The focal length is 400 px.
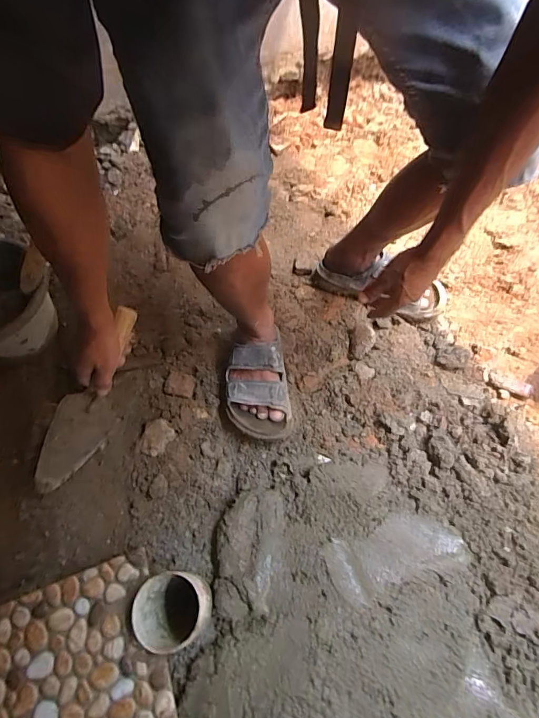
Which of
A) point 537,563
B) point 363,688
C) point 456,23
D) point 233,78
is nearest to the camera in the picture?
point 233,78

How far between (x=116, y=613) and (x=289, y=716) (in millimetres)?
254

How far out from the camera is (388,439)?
2.200ft

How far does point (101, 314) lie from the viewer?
53.4cm

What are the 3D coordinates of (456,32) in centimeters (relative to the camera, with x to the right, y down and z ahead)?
(18.7, -32.7, 39.8)

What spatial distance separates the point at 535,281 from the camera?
0.812 meters

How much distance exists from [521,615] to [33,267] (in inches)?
35.30

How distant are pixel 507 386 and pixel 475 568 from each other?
32.2cm

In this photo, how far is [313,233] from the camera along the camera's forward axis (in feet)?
3.135

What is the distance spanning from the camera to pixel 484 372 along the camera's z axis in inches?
28.00

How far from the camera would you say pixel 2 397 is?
2.531 feet

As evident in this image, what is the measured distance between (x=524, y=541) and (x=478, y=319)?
41.2 cm

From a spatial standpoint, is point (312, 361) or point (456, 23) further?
point (312, 361)

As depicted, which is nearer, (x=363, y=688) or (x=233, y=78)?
(x=233, y=78)

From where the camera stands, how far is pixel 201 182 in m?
0.335

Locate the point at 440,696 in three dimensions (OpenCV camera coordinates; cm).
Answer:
(20.7, 40.7, 48.1)

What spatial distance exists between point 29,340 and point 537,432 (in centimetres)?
90.4

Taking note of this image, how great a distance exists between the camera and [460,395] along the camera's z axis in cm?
68.5

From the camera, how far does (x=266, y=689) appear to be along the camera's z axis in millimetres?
497

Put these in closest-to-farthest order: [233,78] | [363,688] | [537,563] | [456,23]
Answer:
1. [233,78]
2. [456,23]
3. [363,688]
4. [537,563]

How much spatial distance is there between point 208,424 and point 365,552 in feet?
1.047

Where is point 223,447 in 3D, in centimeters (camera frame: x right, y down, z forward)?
(-7.9, 15.2, 68.8)

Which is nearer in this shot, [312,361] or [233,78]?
[233,78]
